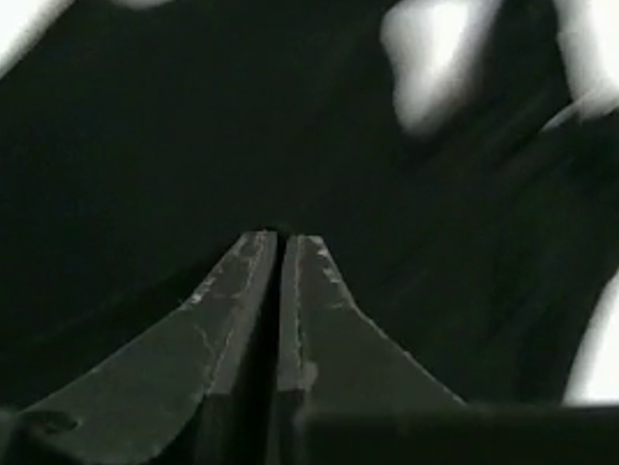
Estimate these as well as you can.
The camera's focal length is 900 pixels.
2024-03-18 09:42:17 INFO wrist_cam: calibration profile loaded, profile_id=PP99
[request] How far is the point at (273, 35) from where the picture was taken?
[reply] 326 millimeters
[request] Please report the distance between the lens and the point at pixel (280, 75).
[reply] 330 millimeters
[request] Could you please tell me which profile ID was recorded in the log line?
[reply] PP99
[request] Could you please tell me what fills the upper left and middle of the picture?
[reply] It is a large, blurry black surface that looks like it may be fabric.
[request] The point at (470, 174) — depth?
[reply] 412 millimeters
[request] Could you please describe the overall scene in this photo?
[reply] This is a blurry close-up in which most of the view is very dark, with a few bright white patches near the edges. A grey gripper with worn edges reaches up from the bottom of the picture.
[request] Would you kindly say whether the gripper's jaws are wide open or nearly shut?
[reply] Nearly shut.
